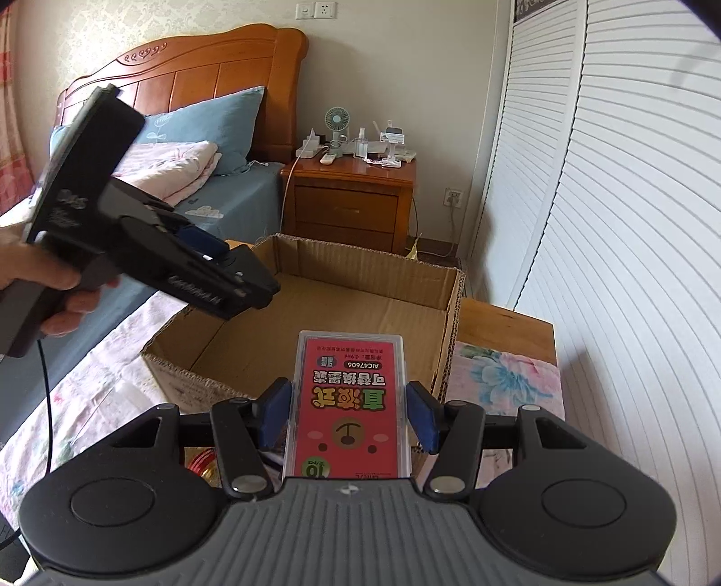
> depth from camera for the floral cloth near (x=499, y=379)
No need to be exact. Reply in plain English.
343 mm, roughly.
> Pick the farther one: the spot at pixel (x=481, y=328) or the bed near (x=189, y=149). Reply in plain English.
Probably the bed near (x=189, y=149).
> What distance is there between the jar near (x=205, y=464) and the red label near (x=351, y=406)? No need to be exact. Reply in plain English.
My estimate is 154 mm.
